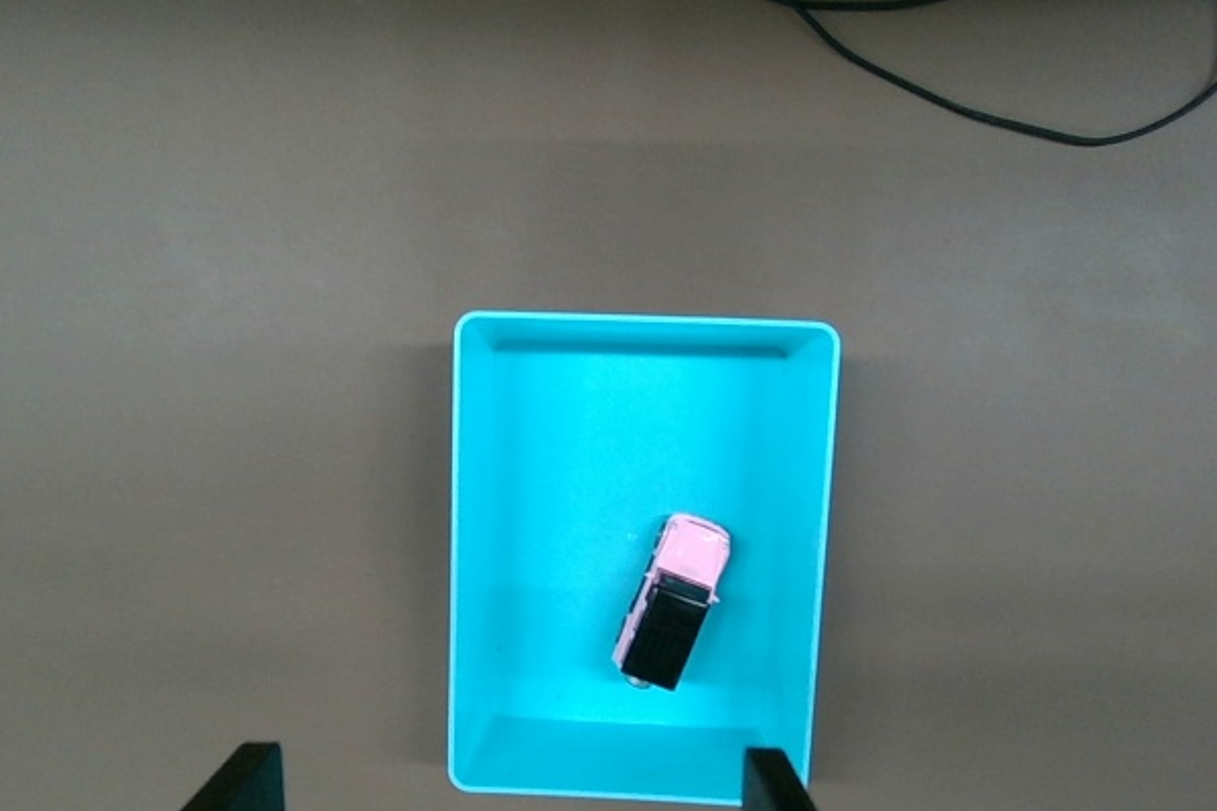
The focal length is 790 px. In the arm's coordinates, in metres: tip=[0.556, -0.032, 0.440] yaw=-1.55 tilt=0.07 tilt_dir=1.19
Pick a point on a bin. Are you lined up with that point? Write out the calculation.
Bin: at (463, 560)
Where the gripper would land: (588, 504)
Offset right in the picture ≈ -0.082 m
Offset up in the picture ≈ -0.027 m
Picture right, in the arm's axes = (cos(yaw), sin(yaw)) = (cos(-1.55), sin(-1.55)) = (0.021, -1.000)
Picture up, in the arm's axes = (-sin(yaw), cos(yaw)) = (1.000, 0.021)
Move = offset right × picture right + offset up × picture up = -0.082 × (0.021, -1.000) + (-0.027) × (1.000, 0.021) = (-0.029, 0.081) m
Target = tip + move = (0.556, -0.032) + (-0.029, 0.081) = (0.527, 0.049) m
Length of the move = √((-0.029)² + 0.081²) = 0.086 m
Lined up (within 0.02 m)? 0.086 ≥ 0.02, so no
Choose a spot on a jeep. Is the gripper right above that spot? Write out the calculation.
Jeep: at (674, 605)
Where the gripper would land: (588, 504)
Offset right in the picture ≈ 0.063 m
Offset up in the picture ≈ -0.067 m
Picture right, in the arm's axes = (cos(yaw), sin(yaw)) = (cos(-1.55), sin(-1.55)) = (0.021, -1.000)
Picture up, in the arm's axes = (-sin(yaw), cos(yaw)) = (1.000, 0.021)
Move = offset right × picture right + offset up × picture up = 0.063 × (0.021, -1.000) + (-0.067) × (1.000, 0.021) = (-0.066, -0.064) m
Target = tip + move = (0.556, -0.032) + (-0.066, -0.064) = (0.490, -0.096) m
Length of the move = √((-0.066)² + (-0.064)²) = 0.092 m
Lined up (within 0.02 m)? 0.092 ≥ 0.02, so no
